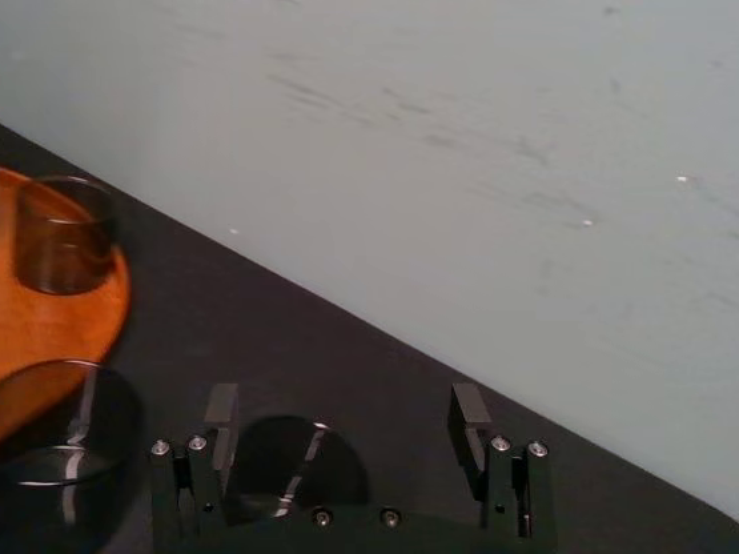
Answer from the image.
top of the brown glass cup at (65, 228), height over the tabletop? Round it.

about 6 cm

